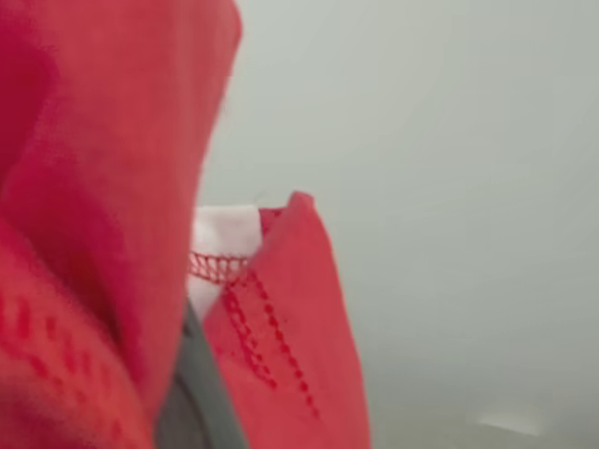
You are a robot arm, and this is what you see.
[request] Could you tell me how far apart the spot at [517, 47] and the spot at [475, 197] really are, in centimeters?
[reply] Roughly 13.2 cm in a straight line.
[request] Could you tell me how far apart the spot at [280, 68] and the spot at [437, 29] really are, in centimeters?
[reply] Roughly 12.3 cm in a straight line.
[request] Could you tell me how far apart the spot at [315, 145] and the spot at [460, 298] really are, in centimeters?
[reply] Roughly 21.2 cm in a straight line.
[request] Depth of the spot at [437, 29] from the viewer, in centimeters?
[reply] The camera is 56.0 cm from the spot at [437, 29].
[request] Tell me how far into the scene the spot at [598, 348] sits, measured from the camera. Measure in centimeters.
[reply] Roughly 73.7 cm.
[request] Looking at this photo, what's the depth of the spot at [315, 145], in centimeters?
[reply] Maybe 59.4 cm.
